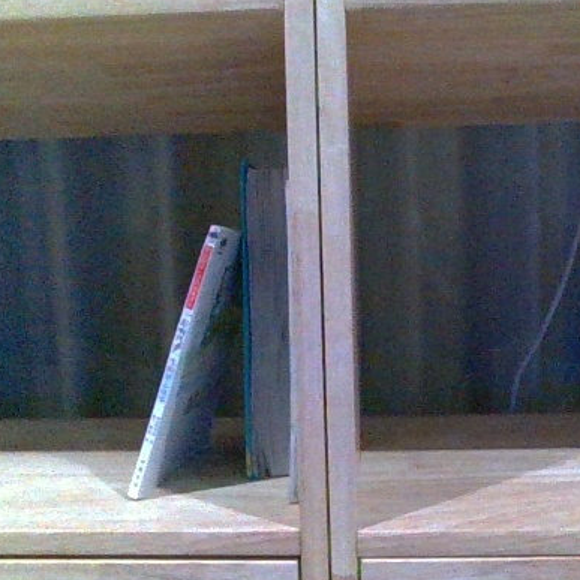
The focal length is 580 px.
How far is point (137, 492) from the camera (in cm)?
43.7
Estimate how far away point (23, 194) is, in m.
0.753
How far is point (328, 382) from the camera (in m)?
0.375
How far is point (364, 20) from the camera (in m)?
0.370
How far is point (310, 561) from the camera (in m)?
0.386
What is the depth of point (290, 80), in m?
0.362
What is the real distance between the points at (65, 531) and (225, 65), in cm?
33.3
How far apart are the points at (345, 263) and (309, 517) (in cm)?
16.7
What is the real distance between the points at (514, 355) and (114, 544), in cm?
49.9
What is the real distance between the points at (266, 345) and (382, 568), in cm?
19.0
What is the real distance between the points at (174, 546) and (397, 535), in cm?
14.7
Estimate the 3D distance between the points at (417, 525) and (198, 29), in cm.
36.2
